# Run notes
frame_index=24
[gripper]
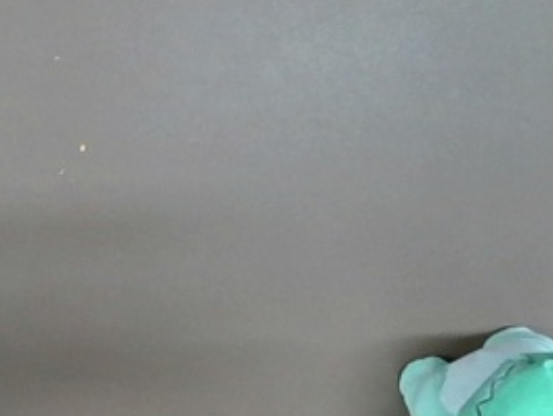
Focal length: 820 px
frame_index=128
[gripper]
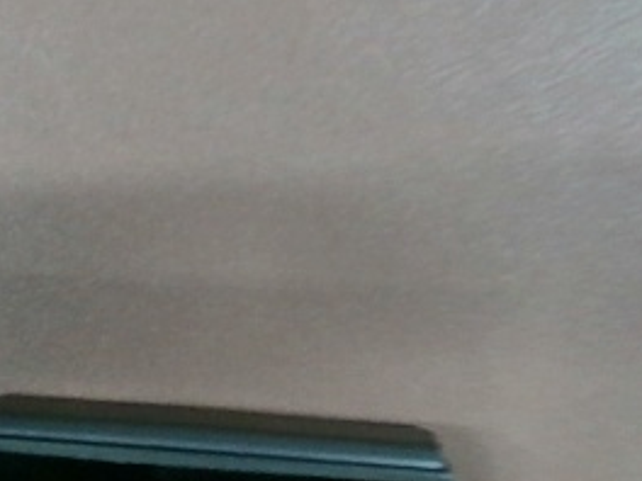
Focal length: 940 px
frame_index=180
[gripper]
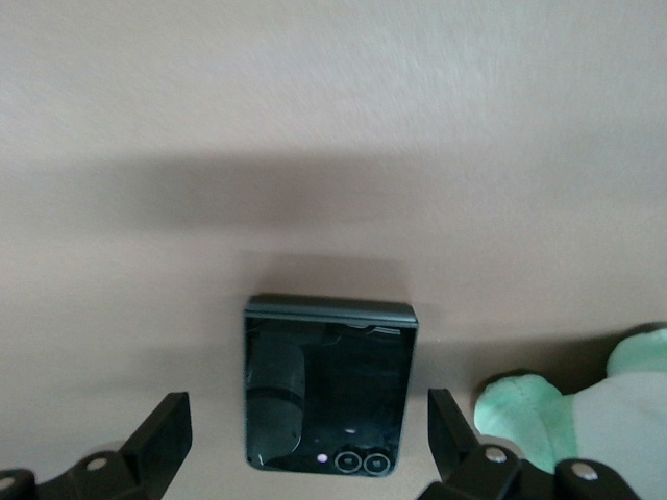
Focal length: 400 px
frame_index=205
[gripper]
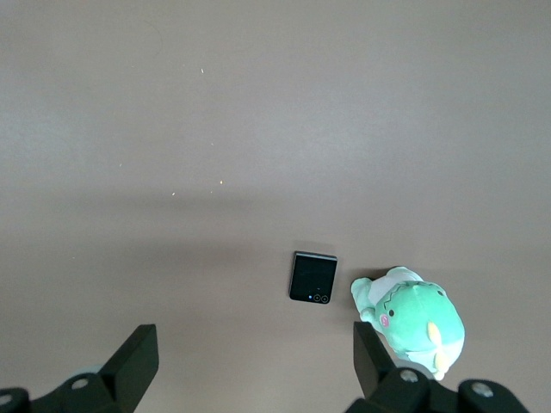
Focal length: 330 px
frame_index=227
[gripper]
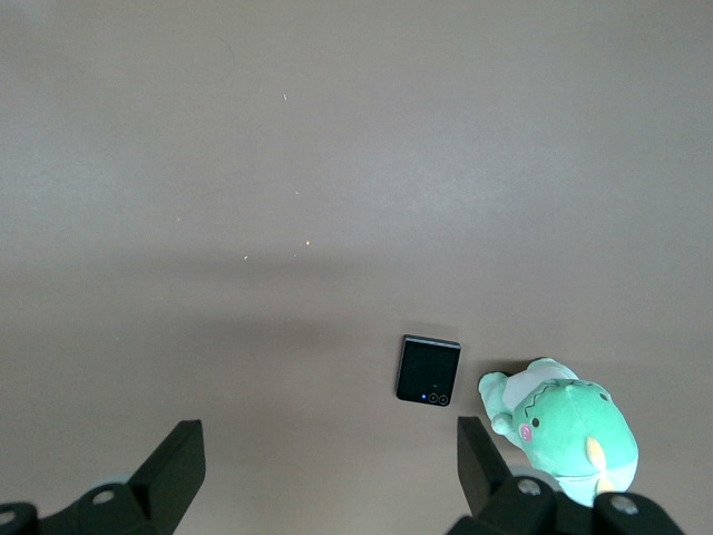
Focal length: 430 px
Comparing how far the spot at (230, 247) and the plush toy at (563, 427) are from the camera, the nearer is the plush toy at (563, 427).
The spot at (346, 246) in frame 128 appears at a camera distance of 14 cm.
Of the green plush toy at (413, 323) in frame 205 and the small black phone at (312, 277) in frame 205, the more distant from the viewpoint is the small black phone.
